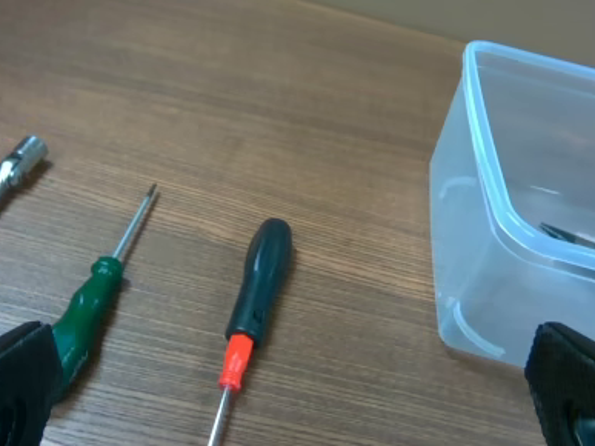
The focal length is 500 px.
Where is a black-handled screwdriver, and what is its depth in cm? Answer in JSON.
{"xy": [271, 246], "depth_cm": 26.9}
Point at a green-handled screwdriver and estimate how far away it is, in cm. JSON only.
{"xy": [79, 323], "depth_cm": 22.0}
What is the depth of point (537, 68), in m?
0.323
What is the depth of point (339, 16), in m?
0.563
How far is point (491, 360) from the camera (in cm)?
25.8
